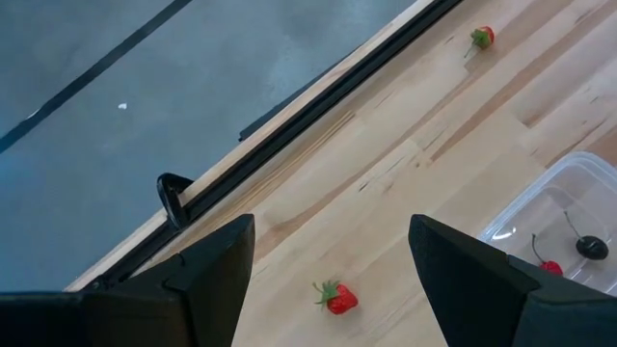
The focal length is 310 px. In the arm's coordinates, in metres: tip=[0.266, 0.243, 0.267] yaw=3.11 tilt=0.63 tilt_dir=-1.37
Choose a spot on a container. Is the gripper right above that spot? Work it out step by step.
Container: at (573, 191)
Spot straight below the gripper: (358, 252)
Offset right in the image ≈ 0.246 m
Offset up in the image ≈ 0.066 m
Image right, in the arm's axes = (cos(yaw), sin(yaw)) = (cos(3.11), sin(3.11)) = (-1.000, 0.032)
Image up, in the arm's axes = (-sin(yaw), cos(yaw)) = (-0.032, -1.000)
Move = offset right * image right + offset up * image up = 0.246 * (-1.000, 0.032) + 0.066 * (-0.032, -1.000) = (-0.248, -0.058) m
New position = tip + move = (0.266, 0.243) + (-0.248, -0.058) = (0.018, 0.185) m
Length of the move = sqrt((-0.248)^2 + (-0.058)^2) = 0.255 m
Lined up (within 0.02 m)? 0.255 >= 0.02, so no
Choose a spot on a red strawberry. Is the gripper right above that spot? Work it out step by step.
Red strawberry: at (339, 299)
Spot straight below the gripper: (358, 252)
Offset right in the image ≈ -0.022 m
Offset up in the image ≈ -0.052 m
Image right, in the arm's axes = (cos(yaw), sin(yaw)) = (cos(3.11), sin(3.11)) = (-1.000, 0.032)
Image up, in the arm's axes = (-sin(yaw), cos(yaw)) = (-0.032, -1.000)
Move = offset right * image right + offset up * image up = -0.022 * (-1.000, 0.032) + (-0.052) * (-0.032, -1.000) = (0.024, 0.051) m
New position = tip + move = (0.266, 0.243) + (0.024, 0.051) = (0.290, 0.294) m
Length of the move = sqrt(0.024^2 + 0.051^2) = 0.056 m
Lined up (within 0.02 m)? 0.056 >= 0.02, so no
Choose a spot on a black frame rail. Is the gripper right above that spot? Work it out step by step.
Black frame rail: at (119, 273)
Spot straight below the gripper: (358, 252)
Offset right in the image ≈ -0.306 m
Offset up in the image ≈ -0.027 m
Image right, in the arm's axes = (cos(yaw), sin(yaw)) = (cos(3.11), sin(3.11)) = (-1.000, 0.032)
Image up, in the arm's axes = (-sin(yaw), cos(yaw)) = (-0.032, -1.000)
Move = offset right * image right + offset up * image up = -0.306 * (-1.000, 0.032) + (-0.027) * (-0.032, -1.000) = (0.307, 0.017) m
New position = tip + move = (0.266, 0.243) + (0.307, 0.017) = (0.573, 0.260) m
Length of the move = sqrt(0.307^2 + 0.017^2) = 0.307 m
Lined up (within 0.02 m)? 0.307 >= 0.02, so no
